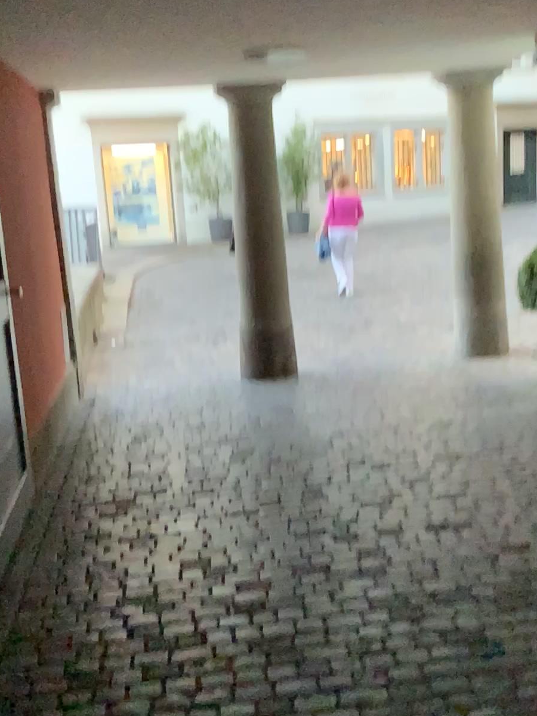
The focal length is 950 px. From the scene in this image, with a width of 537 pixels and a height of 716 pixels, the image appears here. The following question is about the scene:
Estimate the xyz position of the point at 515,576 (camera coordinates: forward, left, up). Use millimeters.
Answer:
(3150, -820, -722)

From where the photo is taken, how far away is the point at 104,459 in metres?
4.93

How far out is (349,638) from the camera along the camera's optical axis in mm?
2811

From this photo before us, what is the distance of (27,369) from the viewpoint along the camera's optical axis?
4.94 metres

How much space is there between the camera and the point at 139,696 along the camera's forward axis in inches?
102

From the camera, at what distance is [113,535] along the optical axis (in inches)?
150

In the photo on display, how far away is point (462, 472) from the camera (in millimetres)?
4212

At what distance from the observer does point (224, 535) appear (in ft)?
12.1

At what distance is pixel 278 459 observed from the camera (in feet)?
15.2

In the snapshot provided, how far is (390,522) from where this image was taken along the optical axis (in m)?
3.70
